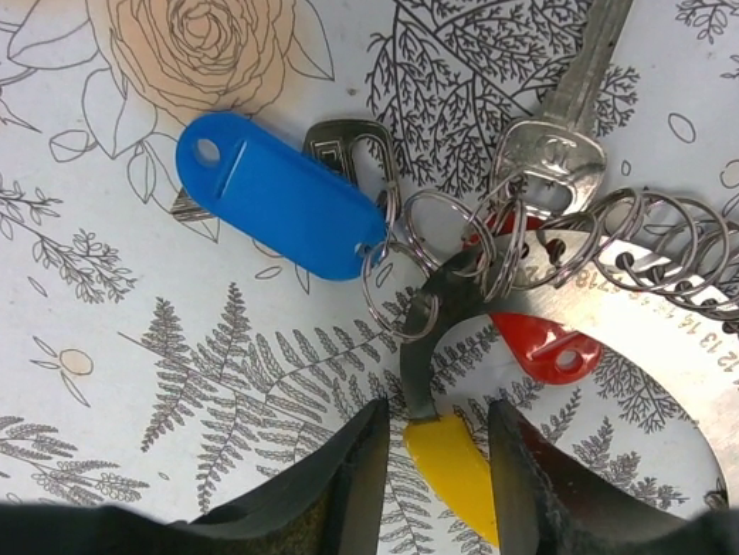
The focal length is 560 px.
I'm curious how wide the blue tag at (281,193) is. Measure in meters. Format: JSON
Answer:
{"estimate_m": 0.022}
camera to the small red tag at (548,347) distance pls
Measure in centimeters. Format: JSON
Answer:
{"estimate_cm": 14.0}
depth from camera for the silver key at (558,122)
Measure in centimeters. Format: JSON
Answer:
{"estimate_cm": 11.8}
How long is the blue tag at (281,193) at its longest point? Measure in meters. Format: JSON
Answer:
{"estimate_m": 0.045}
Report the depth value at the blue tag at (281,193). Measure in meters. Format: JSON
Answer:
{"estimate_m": 0.121}
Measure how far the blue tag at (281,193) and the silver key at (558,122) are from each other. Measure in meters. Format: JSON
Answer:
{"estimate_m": 0.062}
